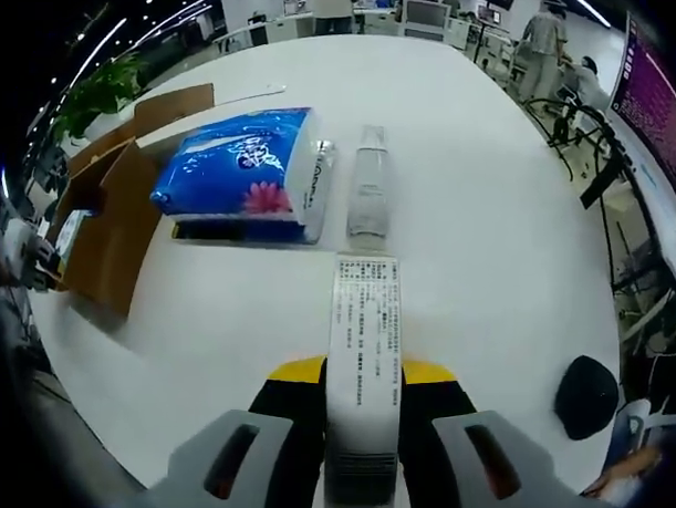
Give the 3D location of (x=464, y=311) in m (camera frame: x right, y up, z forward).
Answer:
(0.088, -0.041, 0.143)

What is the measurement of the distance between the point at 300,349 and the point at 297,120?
16.4 centimetres

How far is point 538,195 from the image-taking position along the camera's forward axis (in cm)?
18.5

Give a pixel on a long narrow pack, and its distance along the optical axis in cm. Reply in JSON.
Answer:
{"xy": [364, 317], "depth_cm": 9.2}

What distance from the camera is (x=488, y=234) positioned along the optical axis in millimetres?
168

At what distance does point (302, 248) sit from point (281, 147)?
7.5 centimetres

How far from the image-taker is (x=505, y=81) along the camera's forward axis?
1.957 m

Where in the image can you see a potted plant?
(99, 90)

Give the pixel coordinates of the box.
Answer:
[104, 216]

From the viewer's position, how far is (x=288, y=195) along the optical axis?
141 mm

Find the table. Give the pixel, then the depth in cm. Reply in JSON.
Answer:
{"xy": [480, 206], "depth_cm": 18.1}

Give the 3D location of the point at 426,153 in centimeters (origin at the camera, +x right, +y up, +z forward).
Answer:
(9.1, 10.6, 21.5)

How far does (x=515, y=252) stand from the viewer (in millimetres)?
158

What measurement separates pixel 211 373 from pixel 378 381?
0.420 feet

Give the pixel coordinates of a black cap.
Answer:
(590, 396)

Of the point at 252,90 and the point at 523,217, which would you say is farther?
the point at 252,90

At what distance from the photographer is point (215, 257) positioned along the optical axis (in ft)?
0.583

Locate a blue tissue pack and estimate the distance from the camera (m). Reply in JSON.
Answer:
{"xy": [242, 168], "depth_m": 0.139}

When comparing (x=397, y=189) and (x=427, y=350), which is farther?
(x=397, y=189)

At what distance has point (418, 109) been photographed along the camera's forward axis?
0.260 metres

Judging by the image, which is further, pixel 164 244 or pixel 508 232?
pixel 164 244

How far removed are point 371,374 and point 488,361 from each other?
0.344ft

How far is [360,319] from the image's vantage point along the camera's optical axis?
0.092 m
